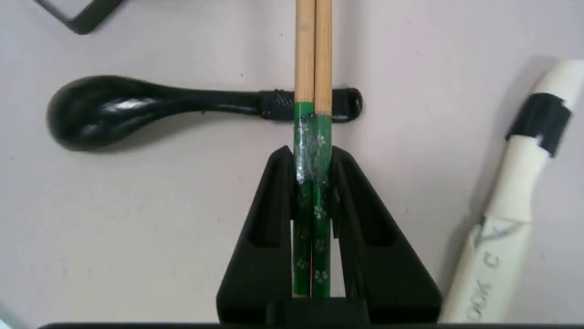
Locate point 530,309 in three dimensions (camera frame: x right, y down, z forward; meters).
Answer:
(0.133, 0.079, 0.160)

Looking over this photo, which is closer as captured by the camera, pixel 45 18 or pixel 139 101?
pixel 139 101

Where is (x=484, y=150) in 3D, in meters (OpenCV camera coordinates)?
(0.117, -0.009, 0.175)

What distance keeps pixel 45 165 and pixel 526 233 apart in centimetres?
26.8

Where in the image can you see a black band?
(539, 122)

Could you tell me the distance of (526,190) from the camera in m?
0.16

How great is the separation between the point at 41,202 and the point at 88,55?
89mm

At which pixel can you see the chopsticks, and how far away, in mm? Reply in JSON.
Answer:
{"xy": [310, 91], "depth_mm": 108}

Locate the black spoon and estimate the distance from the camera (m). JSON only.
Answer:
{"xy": [182, 104], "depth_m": 0.148}

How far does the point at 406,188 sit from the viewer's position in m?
0.17

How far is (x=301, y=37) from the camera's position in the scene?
10.8 centimetres

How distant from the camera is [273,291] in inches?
2.56

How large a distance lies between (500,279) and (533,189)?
60 millimetres

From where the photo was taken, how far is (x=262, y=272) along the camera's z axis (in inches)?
2.73

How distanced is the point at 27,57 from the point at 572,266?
1.111 ft

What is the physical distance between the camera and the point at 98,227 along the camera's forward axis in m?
0.16

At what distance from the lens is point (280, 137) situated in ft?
0.56

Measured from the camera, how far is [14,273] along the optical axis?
0.509ft

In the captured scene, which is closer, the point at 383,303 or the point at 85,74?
the point at 383,303
